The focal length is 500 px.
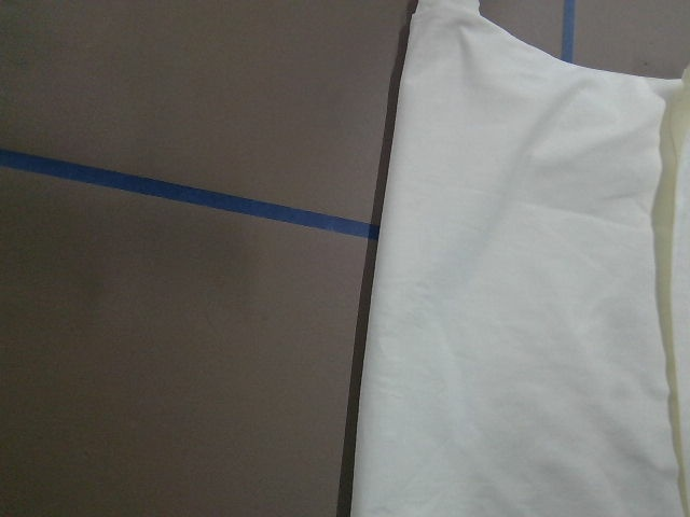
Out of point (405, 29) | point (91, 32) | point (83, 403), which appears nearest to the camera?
point (83, 403)

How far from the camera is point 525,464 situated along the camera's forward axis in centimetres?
32.0

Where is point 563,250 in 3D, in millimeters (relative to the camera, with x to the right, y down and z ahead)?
(154, -8, 355)

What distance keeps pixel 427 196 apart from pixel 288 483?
199 millimetres

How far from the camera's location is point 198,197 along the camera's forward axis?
0.31m

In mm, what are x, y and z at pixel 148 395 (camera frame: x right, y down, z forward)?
(-110, 75, 281)

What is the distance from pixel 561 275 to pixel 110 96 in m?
0.32

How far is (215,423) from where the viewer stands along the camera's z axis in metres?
0.29

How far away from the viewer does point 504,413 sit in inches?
12.72

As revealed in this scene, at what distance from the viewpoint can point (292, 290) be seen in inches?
12.16

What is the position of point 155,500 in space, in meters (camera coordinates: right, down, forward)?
(-0.103, 0.130, 0.272)

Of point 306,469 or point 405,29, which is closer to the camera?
point 306,469

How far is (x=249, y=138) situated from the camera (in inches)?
12.60

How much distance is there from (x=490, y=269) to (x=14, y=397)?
0.29 m

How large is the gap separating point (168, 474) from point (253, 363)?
0.244ft

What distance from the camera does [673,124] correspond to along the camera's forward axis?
40.4 cm

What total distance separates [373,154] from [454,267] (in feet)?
0.31

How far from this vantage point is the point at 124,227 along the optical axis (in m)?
0.29

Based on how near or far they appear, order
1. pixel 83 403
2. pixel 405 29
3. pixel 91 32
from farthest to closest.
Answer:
pixel 405 29 > pixel 91 32 > pixel 83 403

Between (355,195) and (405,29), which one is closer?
(355,195)

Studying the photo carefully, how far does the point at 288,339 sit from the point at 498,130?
0.21 metres

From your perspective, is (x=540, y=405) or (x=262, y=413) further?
(x=540, y=405)

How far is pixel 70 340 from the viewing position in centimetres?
27.7
